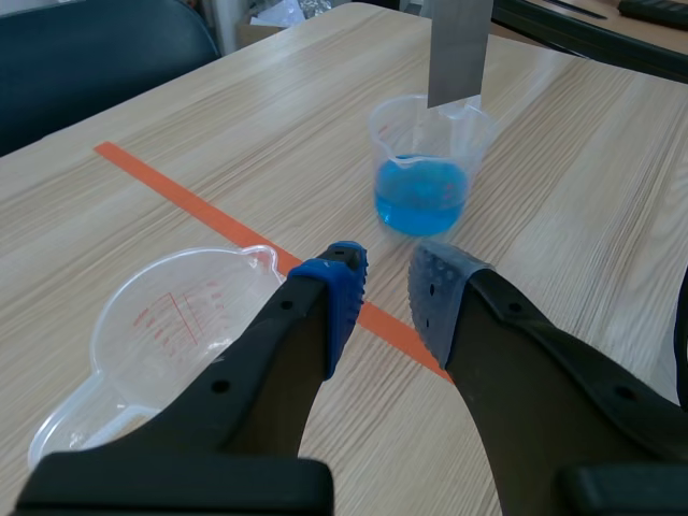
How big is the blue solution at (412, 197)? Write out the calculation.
Physical size ≈ 7.1 cm
Opposite edges: (375, 197), (466, 197)
Size in the image = 466 - 375 = 91 px
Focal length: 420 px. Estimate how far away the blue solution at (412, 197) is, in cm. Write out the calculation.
Distance from the camera = focal length · physical size / size in the image = 420 · 7.1 / 91 = 32.8 cm
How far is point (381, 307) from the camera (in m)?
0.31
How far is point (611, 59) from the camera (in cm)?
65.9
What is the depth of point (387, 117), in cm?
34.0
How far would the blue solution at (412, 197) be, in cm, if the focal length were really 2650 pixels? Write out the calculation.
Distance from the camera = focal length · physical size / size in the image = 2650 · 7.1 / 91 = 206.8 cm
